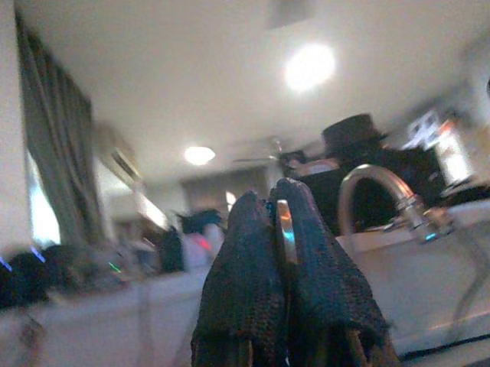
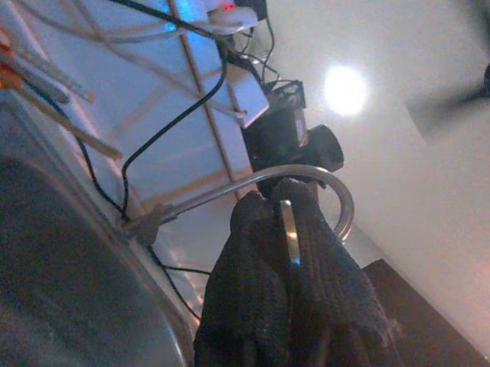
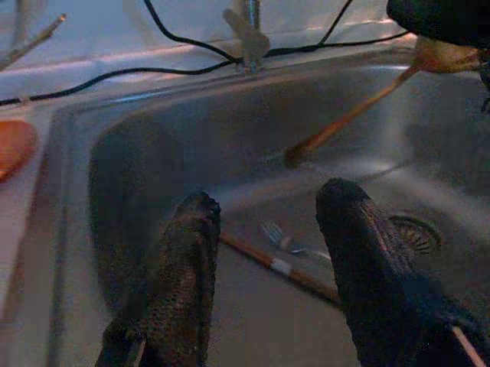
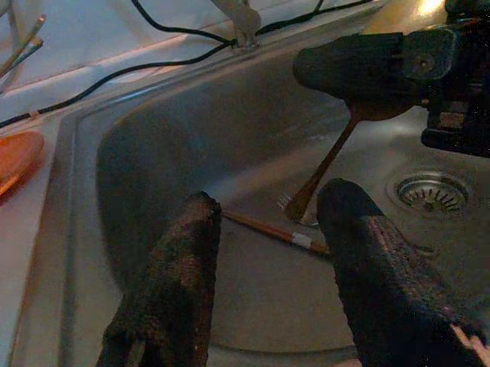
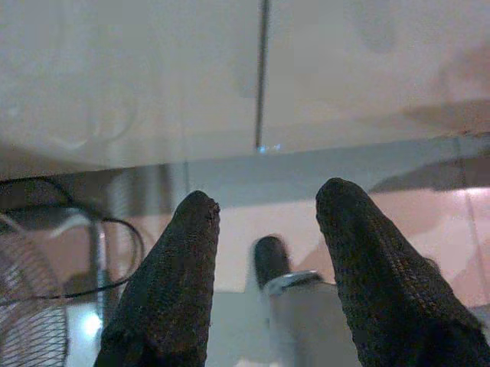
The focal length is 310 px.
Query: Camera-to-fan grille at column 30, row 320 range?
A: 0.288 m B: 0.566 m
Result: B
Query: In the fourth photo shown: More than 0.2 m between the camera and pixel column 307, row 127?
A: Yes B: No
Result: A
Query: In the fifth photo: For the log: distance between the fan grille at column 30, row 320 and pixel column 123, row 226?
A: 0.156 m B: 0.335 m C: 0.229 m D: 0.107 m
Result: C
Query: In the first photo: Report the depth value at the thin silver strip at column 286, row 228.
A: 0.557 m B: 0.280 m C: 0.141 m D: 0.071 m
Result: D
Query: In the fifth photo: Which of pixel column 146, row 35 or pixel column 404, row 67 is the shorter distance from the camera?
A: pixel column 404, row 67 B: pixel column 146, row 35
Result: B
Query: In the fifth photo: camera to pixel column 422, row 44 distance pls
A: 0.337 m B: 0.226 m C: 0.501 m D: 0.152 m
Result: B
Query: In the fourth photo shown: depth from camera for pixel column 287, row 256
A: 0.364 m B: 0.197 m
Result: A
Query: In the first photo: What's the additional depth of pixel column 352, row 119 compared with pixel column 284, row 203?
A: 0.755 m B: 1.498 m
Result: A
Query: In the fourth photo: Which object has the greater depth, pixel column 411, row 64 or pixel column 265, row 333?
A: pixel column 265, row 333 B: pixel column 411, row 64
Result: A
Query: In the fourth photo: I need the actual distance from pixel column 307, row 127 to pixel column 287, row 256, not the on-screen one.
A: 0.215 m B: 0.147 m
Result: A
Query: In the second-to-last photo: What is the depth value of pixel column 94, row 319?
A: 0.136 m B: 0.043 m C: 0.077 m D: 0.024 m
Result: A
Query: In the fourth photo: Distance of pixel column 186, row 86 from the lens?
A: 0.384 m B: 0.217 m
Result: A
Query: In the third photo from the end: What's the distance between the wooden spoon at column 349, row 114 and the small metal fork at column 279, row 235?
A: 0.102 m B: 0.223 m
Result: B
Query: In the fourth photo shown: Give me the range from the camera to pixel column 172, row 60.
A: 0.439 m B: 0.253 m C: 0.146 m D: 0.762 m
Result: A
